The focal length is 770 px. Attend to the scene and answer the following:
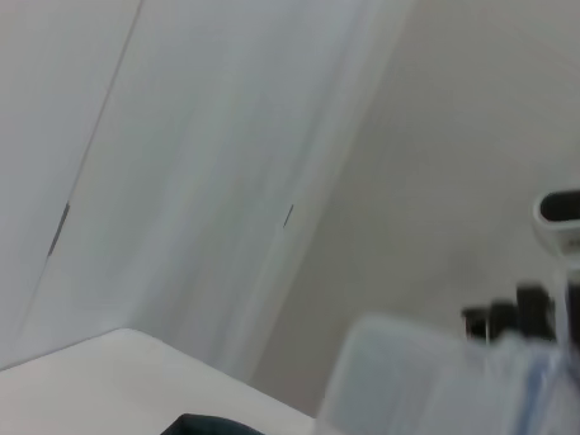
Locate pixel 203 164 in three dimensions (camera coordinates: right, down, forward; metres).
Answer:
(-0.091, -0.056, 0.811)

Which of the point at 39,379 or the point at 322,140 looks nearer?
the point at 39,379

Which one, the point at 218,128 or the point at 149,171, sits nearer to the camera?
the point at 149,171

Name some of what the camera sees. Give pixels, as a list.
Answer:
- lunch box (447, 428)

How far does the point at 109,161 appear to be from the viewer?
61.0 centimetres

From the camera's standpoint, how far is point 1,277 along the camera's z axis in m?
0.532

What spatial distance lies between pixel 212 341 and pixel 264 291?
0.221m

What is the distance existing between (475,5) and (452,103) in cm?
18.7

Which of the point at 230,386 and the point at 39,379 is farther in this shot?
the point at 230,386

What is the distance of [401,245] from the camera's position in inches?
62.65

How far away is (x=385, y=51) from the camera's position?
147.9cm

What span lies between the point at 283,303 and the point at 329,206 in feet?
0.751

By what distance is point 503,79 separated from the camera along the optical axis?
1.535 metres

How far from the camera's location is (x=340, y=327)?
1625 millimetres

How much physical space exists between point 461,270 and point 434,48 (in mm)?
441

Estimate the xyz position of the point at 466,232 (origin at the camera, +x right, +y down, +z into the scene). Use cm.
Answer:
(34.8, 3.1, 156.7)

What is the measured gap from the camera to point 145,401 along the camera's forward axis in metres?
0.666

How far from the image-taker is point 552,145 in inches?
60.19
